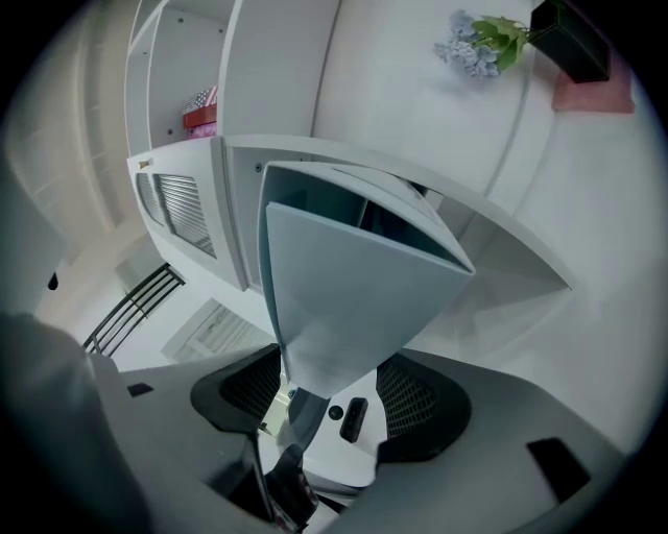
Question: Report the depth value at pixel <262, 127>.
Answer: That's 0.204 metres.

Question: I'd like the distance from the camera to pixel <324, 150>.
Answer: The depth is 0.135 metres.

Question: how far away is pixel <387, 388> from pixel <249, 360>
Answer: They're about 0.073 metres apart.

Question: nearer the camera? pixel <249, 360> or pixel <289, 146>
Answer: Pixel <249, 360> is closer to the camera.

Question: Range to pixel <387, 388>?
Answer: Somewhere near 0.071 metres.

